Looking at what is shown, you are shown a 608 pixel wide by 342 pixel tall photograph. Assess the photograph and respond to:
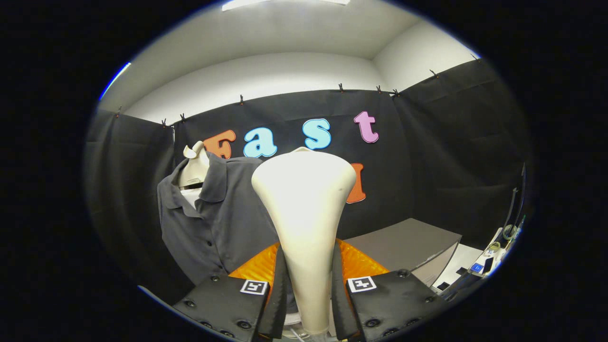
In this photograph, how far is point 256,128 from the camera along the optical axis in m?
1.006

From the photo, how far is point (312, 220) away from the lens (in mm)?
109

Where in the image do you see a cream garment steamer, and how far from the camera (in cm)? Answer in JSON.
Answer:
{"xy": [304, 208], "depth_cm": 11.1}

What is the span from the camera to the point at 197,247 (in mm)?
288

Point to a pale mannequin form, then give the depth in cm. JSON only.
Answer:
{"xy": [195, 166], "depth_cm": 35.3}

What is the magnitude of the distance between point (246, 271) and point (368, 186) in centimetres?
119.8

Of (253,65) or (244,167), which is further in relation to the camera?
(253,65)

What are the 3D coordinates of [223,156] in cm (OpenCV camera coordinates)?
(-60.2, -14.4, 96.7)

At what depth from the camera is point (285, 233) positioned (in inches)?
4.38

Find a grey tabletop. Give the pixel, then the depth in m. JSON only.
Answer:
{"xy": [403, 244], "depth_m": 0.447}

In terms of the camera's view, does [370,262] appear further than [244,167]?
No

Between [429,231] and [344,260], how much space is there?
2.120 feet

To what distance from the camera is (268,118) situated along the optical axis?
102.0 centimetres

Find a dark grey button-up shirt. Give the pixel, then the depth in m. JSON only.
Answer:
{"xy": [214, 223], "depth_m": 0.325}

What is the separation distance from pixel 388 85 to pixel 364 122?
1104 millimetres

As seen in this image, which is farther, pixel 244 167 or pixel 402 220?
pixel 402 220

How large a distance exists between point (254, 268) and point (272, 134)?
1048 millimetres

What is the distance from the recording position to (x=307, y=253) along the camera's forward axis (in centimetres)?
10.0

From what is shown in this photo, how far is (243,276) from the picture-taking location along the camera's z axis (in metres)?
0.066

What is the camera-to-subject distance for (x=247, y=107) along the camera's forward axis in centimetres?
98.8

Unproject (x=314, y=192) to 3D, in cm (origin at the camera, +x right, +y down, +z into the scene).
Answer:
(0.5, 1.6, 11.6)
